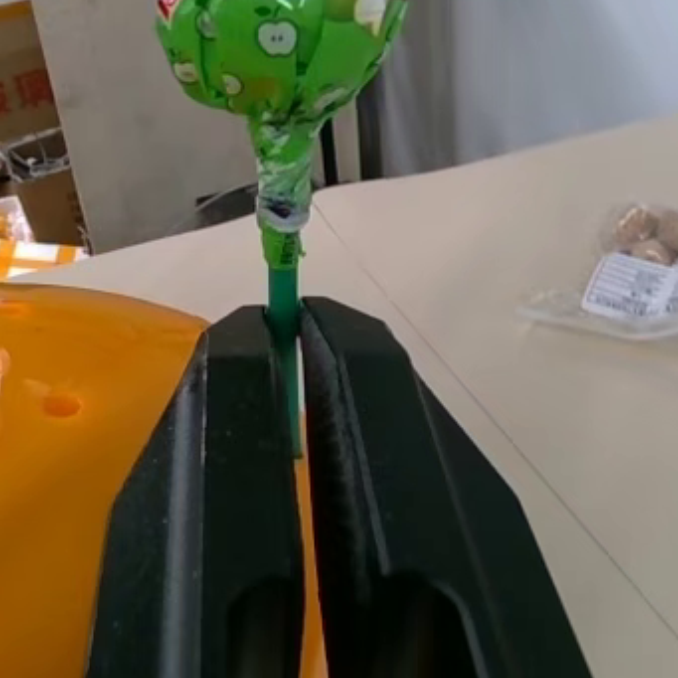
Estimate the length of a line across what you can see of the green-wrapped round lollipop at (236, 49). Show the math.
Physical size ≈ 2.7 cm
Opposite edges: (155, 19), (357, 94)
Apparent size = √((357 − 155)² + (94 − 19)²) = 215 px
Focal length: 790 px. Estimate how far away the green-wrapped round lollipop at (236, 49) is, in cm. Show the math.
Distance from the camera = focal length × physical size / apparent size = 790 × 2.7 / 215 = 9.9 cm
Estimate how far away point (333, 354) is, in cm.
8.2
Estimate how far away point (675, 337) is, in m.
0.453
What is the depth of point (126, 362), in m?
0.122
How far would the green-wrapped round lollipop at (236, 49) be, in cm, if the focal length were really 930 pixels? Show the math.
Distance from the camera = focal length × physical size / apparent size = 930 × 2.7 / 215 = 11.7 cm
